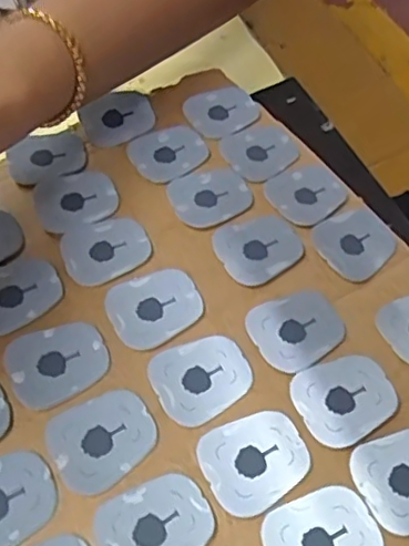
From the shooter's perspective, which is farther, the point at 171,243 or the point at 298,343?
the point at 171,243

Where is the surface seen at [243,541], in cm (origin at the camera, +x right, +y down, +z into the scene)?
(1.4, 9.2, 22.7)

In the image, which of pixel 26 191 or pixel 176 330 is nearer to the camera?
pixel 176 330

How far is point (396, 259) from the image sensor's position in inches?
11.99

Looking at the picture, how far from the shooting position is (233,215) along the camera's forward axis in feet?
1.023

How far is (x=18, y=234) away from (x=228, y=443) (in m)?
0.138

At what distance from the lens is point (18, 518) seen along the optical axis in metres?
0.233

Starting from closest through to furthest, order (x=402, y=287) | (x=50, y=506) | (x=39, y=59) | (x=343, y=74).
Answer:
(x=50, y=506), (x=39, y=59), (x=402, y=287), (x=343, y=74)

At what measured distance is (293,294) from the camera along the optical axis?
0.288 m

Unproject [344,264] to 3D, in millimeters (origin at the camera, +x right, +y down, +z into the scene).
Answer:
(64, -4, 299)

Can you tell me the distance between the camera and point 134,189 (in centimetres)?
31.9

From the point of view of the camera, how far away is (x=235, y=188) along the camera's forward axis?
32.2 centimetres

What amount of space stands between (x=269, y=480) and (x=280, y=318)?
7.0 centimetres

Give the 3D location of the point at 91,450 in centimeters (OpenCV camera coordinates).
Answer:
(-4.2, 6.6, 24.7)

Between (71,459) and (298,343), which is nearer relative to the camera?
(71,459)

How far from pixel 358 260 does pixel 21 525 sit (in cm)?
17.8

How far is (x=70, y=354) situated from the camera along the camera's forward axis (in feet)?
0.880

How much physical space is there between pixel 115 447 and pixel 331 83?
1.311 m

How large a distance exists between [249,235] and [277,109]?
0.331ft

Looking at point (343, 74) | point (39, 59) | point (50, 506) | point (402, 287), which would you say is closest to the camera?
point (50, 506)

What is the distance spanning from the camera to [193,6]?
12.88 inches

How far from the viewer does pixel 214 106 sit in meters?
0.357
